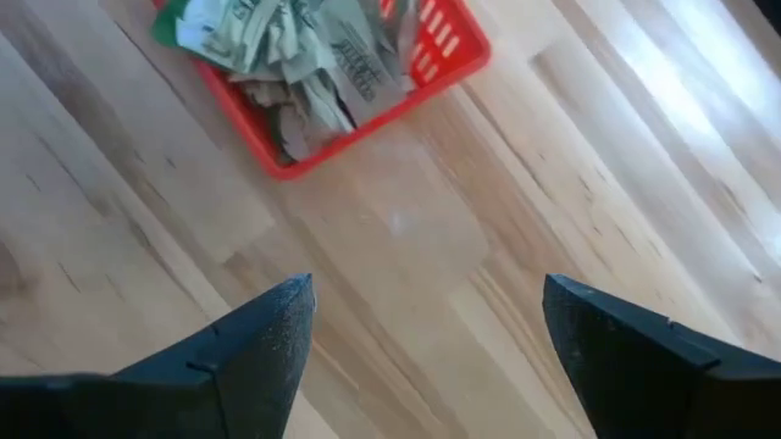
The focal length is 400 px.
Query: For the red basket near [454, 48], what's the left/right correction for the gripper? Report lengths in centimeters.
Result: Right: 1.7 cm
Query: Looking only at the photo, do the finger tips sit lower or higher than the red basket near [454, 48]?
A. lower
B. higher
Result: A
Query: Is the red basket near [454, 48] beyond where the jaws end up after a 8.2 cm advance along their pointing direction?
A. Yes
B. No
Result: A
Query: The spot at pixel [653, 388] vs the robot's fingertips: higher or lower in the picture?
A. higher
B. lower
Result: B
